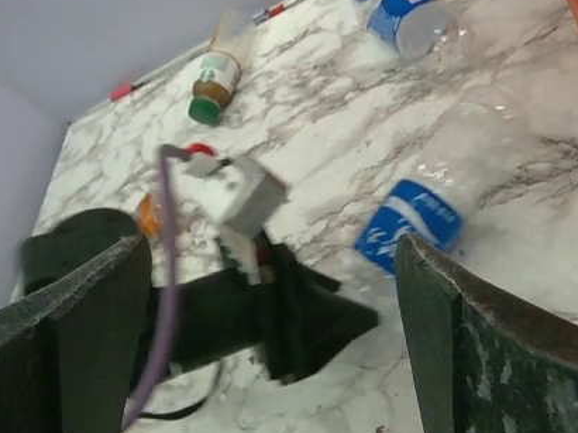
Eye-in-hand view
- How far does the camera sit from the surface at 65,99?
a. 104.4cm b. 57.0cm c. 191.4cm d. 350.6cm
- a. 104.4cm
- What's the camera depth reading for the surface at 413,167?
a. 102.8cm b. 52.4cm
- b. 52.4cm
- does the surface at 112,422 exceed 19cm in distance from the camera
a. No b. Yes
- a. No
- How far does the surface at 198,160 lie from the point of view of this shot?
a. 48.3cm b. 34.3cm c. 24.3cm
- b. 34.3cm
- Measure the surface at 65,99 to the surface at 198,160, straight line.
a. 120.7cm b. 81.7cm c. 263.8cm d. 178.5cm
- b. 81.7cm
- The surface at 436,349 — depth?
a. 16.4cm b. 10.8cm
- b. 10.8cm
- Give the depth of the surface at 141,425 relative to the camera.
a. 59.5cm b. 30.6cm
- a. 59.5cm
